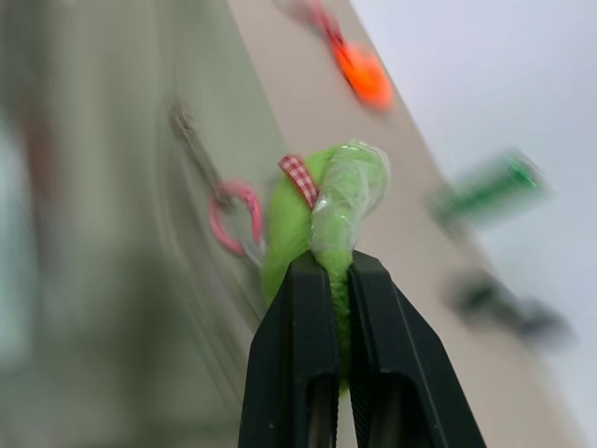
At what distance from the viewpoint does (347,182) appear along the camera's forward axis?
9.9 cm

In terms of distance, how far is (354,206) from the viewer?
0.09 metres

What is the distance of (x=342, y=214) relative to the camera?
9.0cm

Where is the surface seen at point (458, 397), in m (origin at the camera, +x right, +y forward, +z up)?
(0.026, 0.059, -0.028)

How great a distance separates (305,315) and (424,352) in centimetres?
2.2

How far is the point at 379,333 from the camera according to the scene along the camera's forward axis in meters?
0.06

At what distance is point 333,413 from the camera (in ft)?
0.21

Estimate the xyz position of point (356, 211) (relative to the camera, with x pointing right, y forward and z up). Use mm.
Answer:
(16, 94, 3)

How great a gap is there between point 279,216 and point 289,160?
0.70 inches

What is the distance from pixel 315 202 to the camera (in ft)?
0.33

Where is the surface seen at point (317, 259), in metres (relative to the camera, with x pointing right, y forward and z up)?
(0.005, 0.083, -0.008)

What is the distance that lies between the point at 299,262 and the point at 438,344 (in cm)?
3.2

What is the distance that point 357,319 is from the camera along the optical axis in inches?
2.73

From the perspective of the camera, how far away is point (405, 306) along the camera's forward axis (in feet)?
0.23

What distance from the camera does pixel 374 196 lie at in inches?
4.23

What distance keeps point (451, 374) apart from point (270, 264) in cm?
5.8

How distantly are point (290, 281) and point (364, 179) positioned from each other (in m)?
0.04
